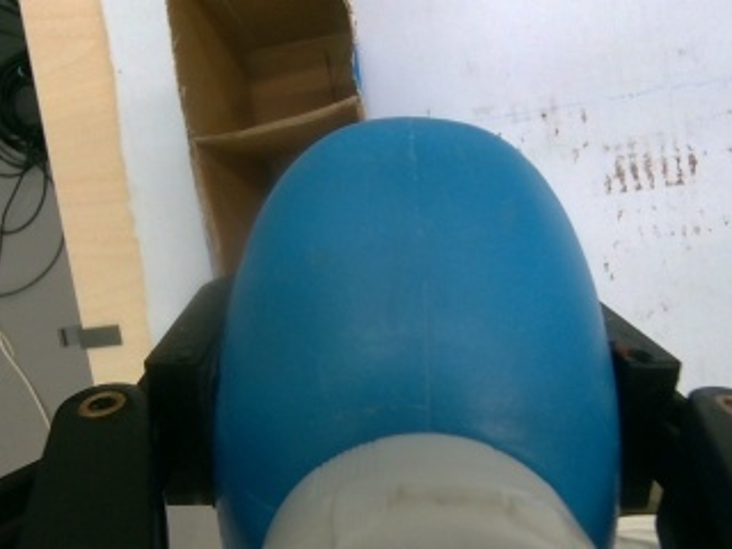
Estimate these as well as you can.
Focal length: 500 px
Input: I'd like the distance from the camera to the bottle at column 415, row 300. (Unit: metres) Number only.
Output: 0.070
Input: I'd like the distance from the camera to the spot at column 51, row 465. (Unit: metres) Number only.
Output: 0.056
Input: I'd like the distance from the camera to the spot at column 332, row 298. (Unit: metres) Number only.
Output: 0.070
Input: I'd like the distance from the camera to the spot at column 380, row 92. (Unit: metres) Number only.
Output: 0.419
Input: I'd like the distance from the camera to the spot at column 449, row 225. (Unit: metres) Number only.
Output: 0.075
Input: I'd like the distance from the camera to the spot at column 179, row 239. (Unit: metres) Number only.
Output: 0.453
